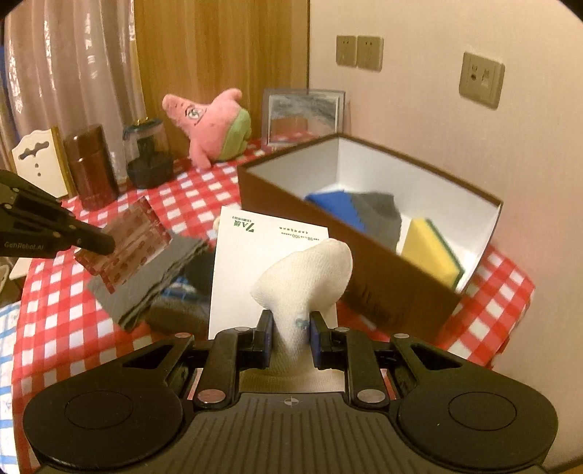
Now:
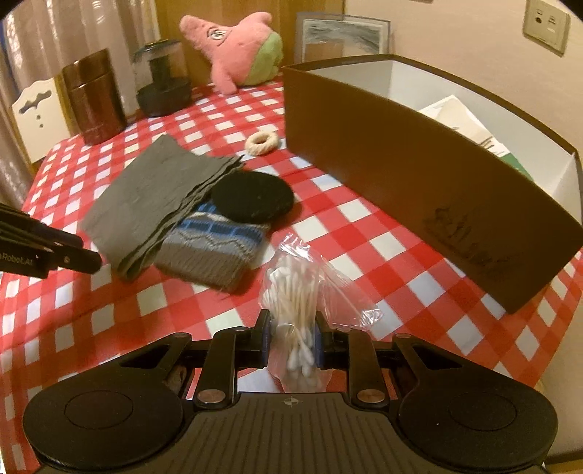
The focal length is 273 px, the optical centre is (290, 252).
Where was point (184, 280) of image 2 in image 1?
[166, 333]
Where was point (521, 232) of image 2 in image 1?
[407, 296]
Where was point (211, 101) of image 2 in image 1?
[189, 176]
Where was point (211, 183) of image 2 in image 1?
[185, 260]
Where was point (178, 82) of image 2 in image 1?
[161, 157]
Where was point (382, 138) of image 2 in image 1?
hidden
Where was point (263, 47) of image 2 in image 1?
[233, 126]
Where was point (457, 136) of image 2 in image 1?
[351, 229]
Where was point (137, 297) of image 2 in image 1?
[133, 343]
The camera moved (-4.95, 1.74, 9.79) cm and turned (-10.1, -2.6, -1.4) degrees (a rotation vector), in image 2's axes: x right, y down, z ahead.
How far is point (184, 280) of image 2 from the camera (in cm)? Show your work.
Same point in image 1: (166, 333)
Lens distortion: too large to triangulate
Estimated depth ≈ 23.2 cm
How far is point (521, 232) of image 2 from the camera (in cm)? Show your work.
Same point in image 1: (407, 296)
Lens distortion: too large to triangulate
Estimated depth ≈ 15.2 cm
